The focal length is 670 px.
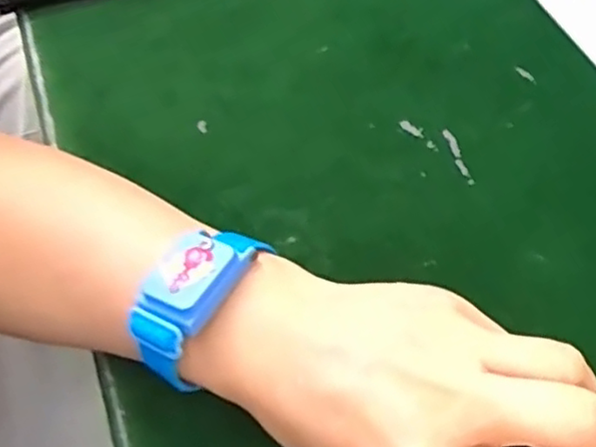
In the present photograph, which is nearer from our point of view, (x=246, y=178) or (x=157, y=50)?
(x=246, y=178)

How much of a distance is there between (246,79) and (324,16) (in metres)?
0.064

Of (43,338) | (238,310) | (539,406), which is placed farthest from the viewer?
(43,338)

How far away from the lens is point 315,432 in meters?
0.226

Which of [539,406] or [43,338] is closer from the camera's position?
[539,406]

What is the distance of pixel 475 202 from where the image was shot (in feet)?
1.097

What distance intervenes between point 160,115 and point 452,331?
0.235 m

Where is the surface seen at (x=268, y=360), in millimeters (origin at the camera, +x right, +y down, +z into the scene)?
(-9, 47, 242)

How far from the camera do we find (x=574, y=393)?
0.205 metres

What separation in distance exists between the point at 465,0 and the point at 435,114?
0.091 m

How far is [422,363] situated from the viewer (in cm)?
22.1

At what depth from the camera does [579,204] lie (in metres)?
0.327

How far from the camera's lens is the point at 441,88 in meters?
0.367

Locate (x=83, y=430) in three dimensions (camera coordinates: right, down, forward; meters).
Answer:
(-0.351, 0.342, 1.232)

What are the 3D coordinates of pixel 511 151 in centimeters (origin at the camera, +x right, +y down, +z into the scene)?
(11.4, -3.8, 34.5)

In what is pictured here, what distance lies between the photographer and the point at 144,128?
39.8 centimetres

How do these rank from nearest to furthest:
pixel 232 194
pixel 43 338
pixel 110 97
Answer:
pixel 43 338 < pixel 232 194 < pixel 110 97

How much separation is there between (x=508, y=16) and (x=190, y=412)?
285 millimetres

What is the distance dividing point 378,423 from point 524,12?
0.286 meters

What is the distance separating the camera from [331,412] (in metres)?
0.224

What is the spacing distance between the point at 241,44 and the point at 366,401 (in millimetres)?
258

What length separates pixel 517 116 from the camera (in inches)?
13.87

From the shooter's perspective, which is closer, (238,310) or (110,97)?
(238,310)
